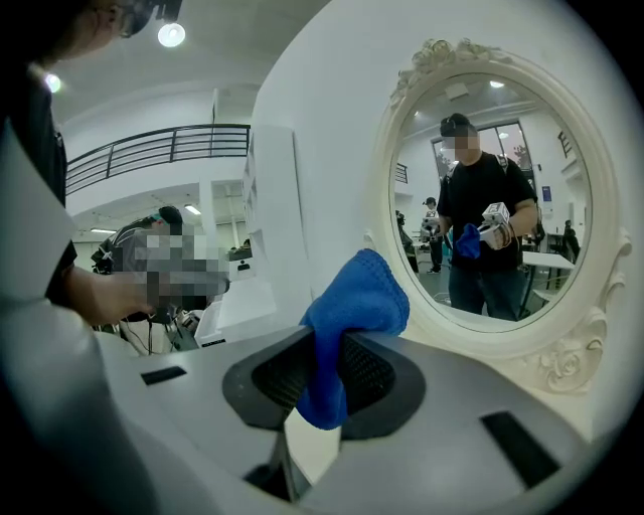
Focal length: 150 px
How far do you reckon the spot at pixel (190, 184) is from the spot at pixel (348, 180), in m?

3.151 meters

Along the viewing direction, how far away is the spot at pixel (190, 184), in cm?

209.5 centimeters

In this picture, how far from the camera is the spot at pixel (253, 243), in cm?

154.1 centimeters

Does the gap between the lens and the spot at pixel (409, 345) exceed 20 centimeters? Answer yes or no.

no

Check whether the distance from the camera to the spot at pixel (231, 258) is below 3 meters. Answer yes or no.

yes

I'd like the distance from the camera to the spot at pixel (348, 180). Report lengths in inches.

20.7 inches

